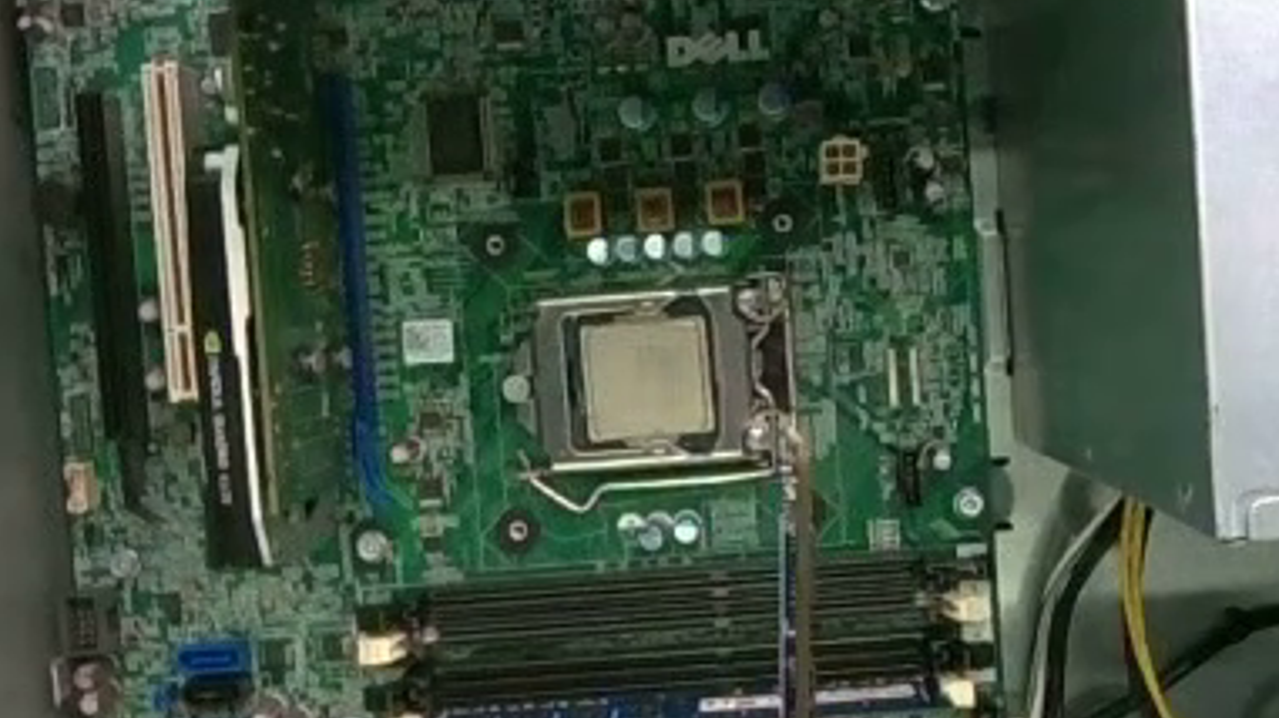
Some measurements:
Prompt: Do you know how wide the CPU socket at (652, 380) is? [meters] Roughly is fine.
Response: About 0.04 meters.

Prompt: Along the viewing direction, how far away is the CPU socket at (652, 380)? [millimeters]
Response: About 342 millimeters.

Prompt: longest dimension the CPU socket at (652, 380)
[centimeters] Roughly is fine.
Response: About 7 centimeters.

